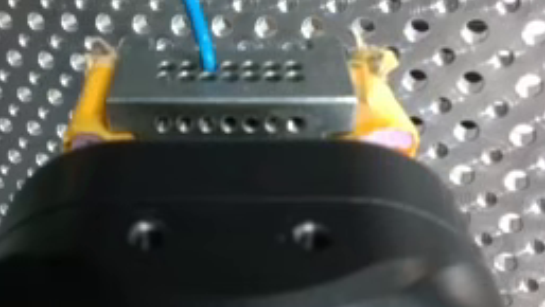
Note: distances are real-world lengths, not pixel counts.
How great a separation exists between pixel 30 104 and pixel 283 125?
0.814 ft

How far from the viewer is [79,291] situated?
7.1cm

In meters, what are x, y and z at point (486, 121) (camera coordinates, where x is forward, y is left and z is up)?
(0.257, -0.082, 0.012)

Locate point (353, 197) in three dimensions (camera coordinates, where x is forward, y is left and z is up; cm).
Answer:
(8.5, -1.1, -0.6)

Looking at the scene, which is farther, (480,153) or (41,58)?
(41,58)

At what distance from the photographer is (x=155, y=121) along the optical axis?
0.122 meters

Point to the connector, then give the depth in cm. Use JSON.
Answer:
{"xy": [232, 89], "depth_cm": 12.2}

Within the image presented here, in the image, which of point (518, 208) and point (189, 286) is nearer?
point (189, 286)

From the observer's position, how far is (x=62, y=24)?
301mm

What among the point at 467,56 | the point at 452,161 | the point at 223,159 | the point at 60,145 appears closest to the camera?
the point at 223,159

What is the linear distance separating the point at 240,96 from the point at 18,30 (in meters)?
0.233

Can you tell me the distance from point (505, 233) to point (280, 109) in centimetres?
18.8

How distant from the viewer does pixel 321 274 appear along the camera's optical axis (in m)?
0.074

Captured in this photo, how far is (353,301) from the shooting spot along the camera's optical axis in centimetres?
7.2

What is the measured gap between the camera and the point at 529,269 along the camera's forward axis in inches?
11.09

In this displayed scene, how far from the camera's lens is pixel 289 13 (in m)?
0.261

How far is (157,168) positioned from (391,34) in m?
0.181

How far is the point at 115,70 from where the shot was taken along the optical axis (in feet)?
0.416
